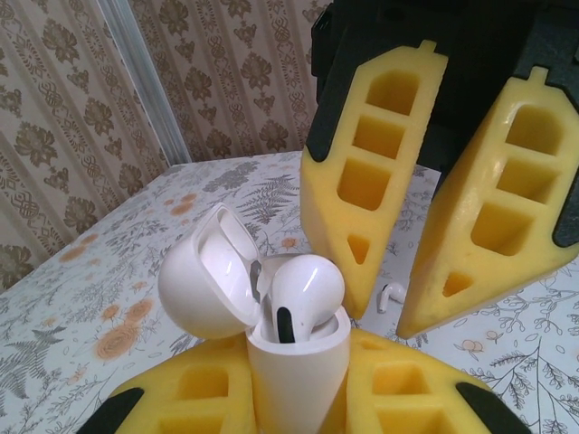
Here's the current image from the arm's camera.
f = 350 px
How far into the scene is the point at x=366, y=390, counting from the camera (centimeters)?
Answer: Somewhere near 6.3 cm.
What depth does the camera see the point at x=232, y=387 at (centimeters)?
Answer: Roughly 6.5 cm from the viewpoint.
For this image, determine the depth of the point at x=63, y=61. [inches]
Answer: 24.3 in or so.
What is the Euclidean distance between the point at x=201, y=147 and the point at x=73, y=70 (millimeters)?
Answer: Close to 296 mm.
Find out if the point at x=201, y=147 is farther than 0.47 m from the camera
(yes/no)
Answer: Yes
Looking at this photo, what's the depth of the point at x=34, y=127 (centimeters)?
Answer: It's about 56.7 cm away.
